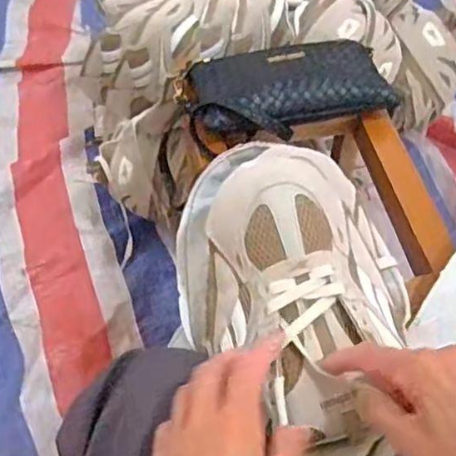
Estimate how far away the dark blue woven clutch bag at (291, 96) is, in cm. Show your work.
Edge pixels: (187, 112), (385, 78)
Physical span ≈ 21.5 cm
Span in pixels = sqrt((385 - 187)^2 + (112 - 78)^2) = 201 px
Focal length ≈ 620 px
Depth = focal length * physical span / span in pixels = 620 * 21.5 / 201 = 66.3 cm
